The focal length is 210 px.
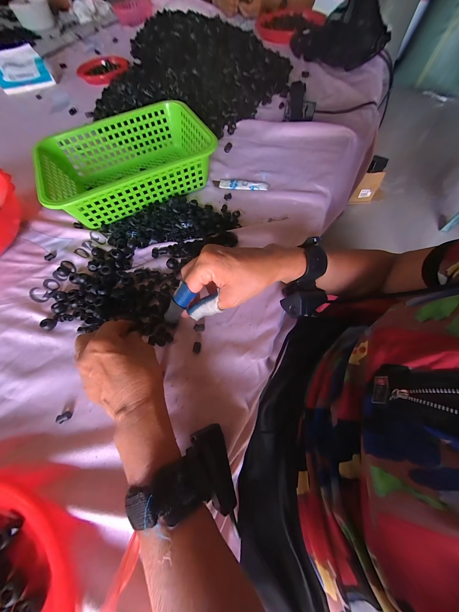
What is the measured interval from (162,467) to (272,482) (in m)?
0.174

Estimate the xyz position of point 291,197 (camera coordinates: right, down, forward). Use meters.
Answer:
(0.116, -0.203, 0.399)

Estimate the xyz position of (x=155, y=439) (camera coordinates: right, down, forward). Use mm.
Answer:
(-62, 112, 179)

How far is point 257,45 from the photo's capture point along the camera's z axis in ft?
1.828

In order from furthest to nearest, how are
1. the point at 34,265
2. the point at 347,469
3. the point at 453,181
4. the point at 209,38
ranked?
the point at 453,181, the point at 209,38, the point at 34,265, the point at 347,469

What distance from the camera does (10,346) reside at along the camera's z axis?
30.2 cm

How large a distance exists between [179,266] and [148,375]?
19.0 centimetres

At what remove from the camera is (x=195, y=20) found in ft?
1.815

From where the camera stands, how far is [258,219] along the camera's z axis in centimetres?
38.4

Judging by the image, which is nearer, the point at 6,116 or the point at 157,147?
the point at 157,147

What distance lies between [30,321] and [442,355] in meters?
0.482

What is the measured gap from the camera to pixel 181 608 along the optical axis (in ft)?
0.435

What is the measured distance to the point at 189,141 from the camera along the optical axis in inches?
17.23

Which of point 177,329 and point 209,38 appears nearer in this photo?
point 177,329

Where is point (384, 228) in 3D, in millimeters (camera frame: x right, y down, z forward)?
(705, -353, 971)

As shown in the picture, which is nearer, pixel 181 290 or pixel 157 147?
pixel 181 290

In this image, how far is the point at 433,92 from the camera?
1.195m

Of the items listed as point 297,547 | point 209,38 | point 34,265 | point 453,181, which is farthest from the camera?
point 453,181

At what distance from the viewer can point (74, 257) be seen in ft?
1.190

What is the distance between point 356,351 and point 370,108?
0.619m

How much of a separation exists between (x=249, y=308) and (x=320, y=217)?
0.704 ft

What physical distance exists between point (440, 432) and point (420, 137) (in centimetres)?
183.2

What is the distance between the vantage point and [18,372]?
28.2 cm
